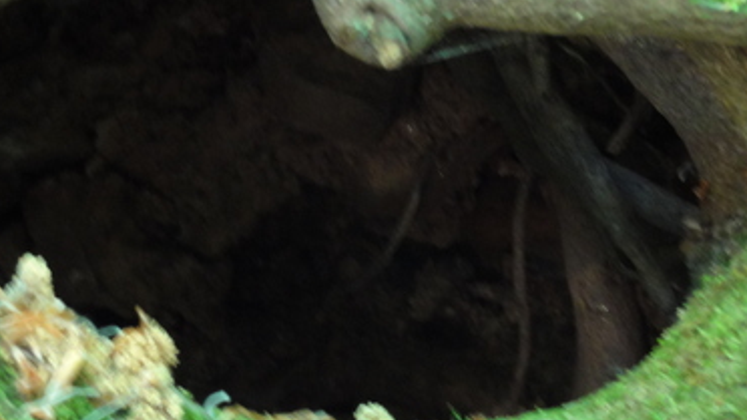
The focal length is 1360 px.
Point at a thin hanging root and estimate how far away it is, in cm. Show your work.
Position in the image: (521, 292)
Opposite edges: (513, 410), (523, 177)
Apparent span = √((523 - 513)² + (410 - 177)²) = 233 px
Physical span ≈ 12.8 cm
Depth = focal length × physical span / apparent span = 1360 × 12.8 / 233 = 74.7 cm
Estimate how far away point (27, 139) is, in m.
0.71
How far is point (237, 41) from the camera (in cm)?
74.2
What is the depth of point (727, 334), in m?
0.46
